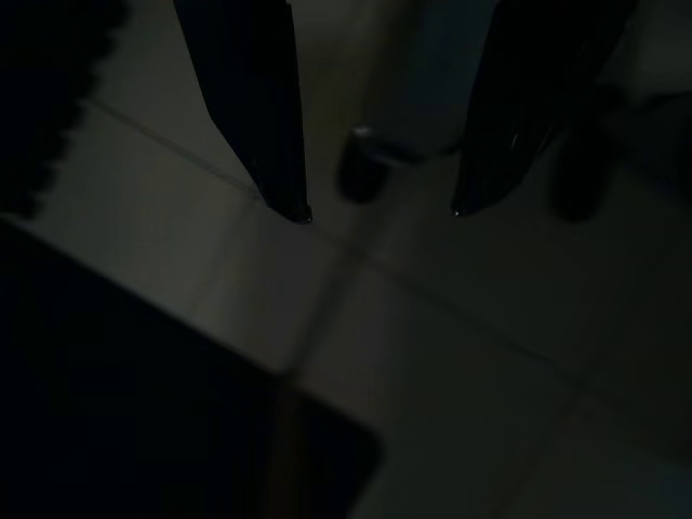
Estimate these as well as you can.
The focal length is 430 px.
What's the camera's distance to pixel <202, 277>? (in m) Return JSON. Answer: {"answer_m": 0.675}
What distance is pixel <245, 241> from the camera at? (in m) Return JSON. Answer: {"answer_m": 0.669}
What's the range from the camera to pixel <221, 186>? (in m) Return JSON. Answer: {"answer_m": 0.662}
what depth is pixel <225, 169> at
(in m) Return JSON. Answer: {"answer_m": 0.661}
